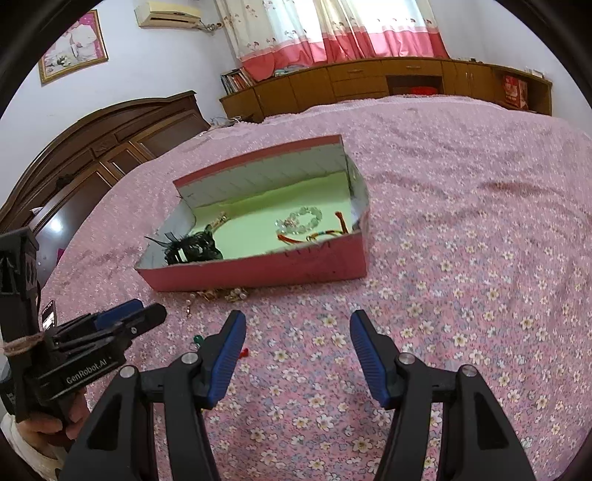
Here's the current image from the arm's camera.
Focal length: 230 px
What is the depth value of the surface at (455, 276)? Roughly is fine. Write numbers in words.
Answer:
One hundred fifty-five millimetres.
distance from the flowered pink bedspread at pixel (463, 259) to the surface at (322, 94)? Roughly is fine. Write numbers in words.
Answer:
Two thousand one hundred sixty-two millimetres.
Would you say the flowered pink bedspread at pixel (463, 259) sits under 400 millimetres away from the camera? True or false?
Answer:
True.
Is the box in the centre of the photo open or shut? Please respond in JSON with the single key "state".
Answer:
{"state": "open"}
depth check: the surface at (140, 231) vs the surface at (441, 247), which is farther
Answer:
The surface at (140, 231).
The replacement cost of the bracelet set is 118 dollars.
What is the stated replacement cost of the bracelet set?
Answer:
118 dollars
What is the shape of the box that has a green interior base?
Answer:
The box is rectangular.
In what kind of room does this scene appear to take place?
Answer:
The scene appears to take place in a bedroom.
